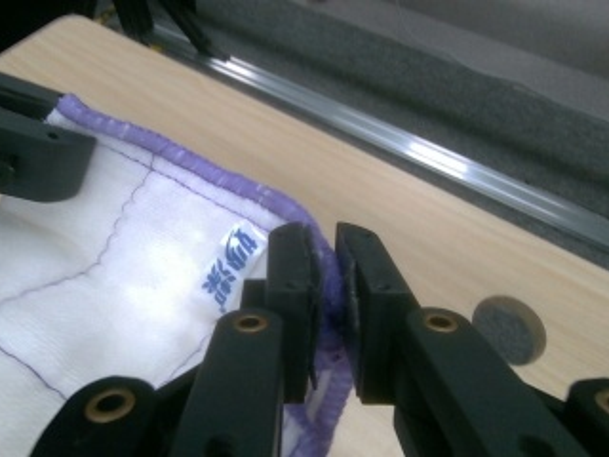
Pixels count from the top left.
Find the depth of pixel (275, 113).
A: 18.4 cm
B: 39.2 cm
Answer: B: 39.2 cm
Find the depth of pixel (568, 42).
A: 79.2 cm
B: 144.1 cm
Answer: B: 144.1 cm
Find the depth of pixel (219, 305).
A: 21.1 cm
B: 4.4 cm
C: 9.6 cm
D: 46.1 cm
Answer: C: 9.6 cm
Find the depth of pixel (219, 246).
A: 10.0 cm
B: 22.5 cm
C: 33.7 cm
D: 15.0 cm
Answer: A: 10.0 cm
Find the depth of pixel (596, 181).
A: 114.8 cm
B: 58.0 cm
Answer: A: 114.8 cm
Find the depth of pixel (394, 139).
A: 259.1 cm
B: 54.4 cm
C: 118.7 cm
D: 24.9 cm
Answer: C: 118.7 cm
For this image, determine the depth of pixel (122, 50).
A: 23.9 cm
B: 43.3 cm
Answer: B: 43.3 cm
